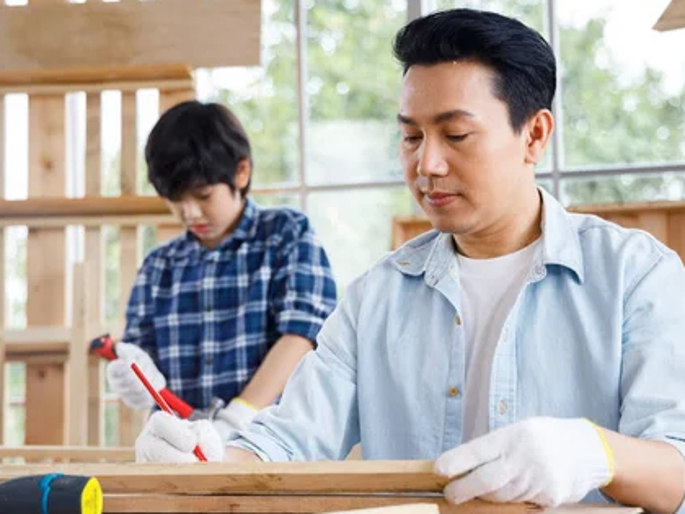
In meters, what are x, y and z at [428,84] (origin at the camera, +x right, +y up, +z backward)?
(0.14, 0.29, -2.03)

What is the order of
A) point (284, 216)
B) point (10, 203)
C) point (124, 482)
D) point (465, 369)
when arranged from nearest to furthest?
point (124, 482)
point (465, 369)
point (284, 216)
point (10, 203)

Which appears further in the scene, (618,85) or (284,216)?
(618,85)

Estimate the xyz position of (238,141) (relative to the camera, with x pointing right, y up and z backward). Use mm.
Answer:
(-271, 303, -3194)

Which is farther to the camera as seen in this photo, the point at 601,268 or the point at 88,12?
the point at 88,12

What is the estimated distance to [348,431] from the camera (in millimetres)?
2154

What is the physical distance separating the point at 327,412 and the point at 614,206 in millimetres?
2577

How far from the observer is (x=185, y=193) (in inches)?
124

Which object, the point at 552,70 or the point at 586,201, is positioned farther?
the point at 586,201

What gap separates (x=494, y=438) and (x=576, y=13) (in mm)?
3496

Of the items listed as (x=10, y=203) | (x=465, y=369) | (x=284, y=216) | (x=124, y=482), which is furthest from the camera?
(x=10, y=203)

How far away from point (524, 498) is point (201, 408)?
174cm

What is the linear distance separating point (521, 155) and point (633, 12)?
288 centimetres

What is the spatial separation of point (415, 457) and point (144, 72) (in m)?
2.72

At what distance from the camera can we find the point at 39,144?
15.4ft

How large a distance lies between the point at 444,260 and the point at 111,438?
11.7 ft

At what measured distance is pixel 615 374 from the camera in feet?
6.28

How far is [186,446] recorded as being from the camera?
79.5 inches

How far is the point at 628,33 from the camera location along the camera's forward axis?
4.74m

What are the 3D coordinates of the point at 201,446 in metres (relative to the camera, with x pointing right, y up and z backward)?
(-0.23, -0.31, -2.03)

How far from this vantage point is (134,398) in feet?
11.0

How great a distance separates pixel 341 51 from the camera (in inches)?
200

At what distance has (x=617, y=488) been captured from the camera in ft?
5.53
